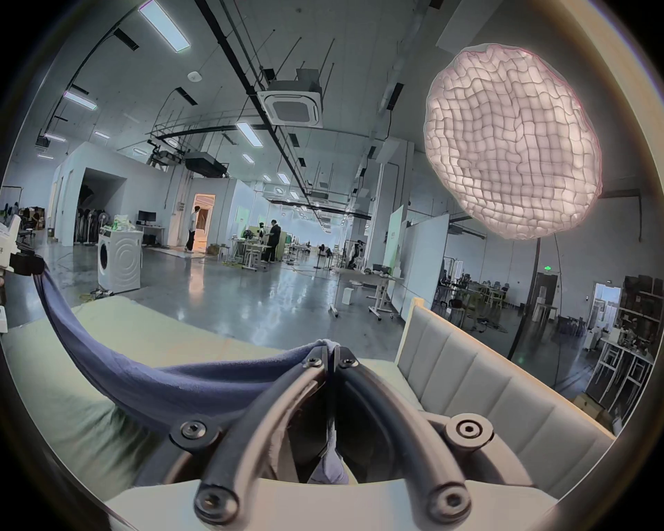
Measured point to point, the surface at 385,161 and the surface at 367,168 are 215 centimetres apart.
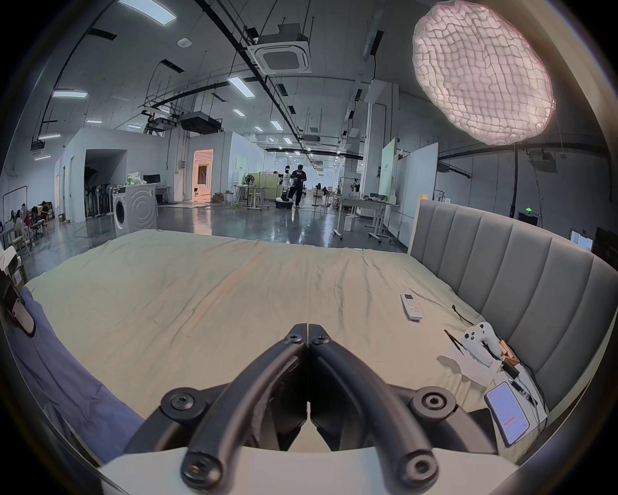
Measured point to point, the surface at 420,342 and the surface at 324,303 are 29 centimetres apart.
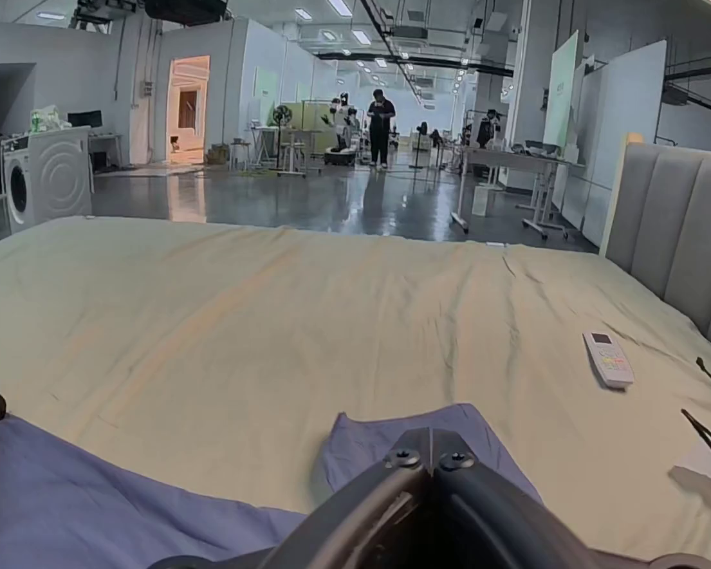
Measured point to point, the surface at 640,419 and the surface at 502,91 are 715 centimetres apart.
